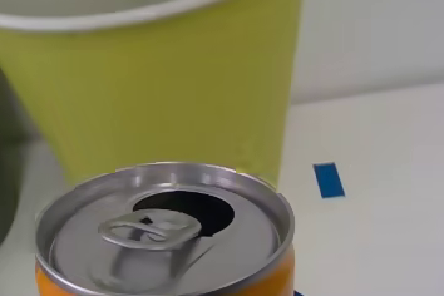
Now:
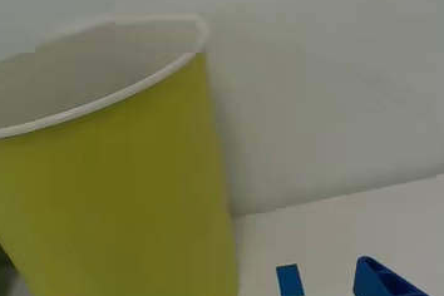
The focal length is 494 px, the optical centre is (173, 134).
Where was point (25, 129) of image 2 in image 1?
[126, 20]
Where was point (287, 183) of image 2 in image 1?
[323, 77]
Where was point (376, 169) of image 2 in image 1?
[415, 69]
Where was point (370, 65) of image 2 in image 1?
out of view
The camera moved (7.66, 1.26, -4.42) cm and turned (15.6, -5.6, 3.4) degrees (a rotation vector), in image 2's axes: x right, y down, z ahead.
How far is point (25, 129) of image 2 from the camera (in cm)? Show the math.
In image 1: (126, 20)
Lens distortion: small
Without the rotation = (126, 20) rotated by (-15.6, 5.6, -3.4) degrees = (173, 158)
Parallax in x = 173 - 25 = 148 px
Pixels from centre = 173 - 173 = 0 px
Depth = (focal length * move right - pixels from centre * move ahead) / parallax = (494 * 7.66 - 0 * (-4.42)) / 148 = (3784.04 - 0) / 148 = 3784.04 / 148 = 25.6 cm
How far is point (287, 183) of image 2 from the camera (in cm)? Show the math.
In image 1: (323, 77)
Lens distortion: small
Without the rotation = (323, 77) rotated by (-15.6, 5.6, -3.4) degrees = (379, 202)
Parallax in x = 379 - 287 = 92 px
Pixels from centre = 379 - 173 = 206 px
Depth = (focal length * move right - pixels from centre * move ahead) / parallax = (494 * 7.66 - 206 * (-4.42)) / 92 = (3784.04 - (-910.52)) / 92 = 4694.56 / 92 = 51.0 cm
